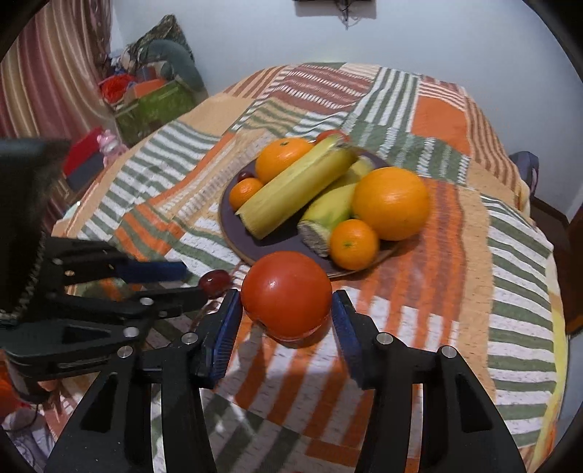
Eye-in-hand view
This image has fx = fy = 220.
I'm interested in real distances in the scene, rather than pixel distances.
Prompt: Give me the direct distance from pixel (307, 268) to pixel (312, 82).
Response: around 42.7cm

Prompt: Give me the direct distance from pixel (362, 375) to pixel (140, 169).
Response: around 38.6cm

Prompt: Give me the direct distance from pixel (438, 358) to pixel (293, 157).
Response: around 18.9cm

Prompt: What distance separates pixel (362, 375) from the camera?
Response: around 6.4cm

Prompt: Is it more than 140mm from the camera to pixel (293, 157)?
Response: yes

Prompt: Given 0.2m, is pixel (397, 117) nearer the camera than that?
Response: no

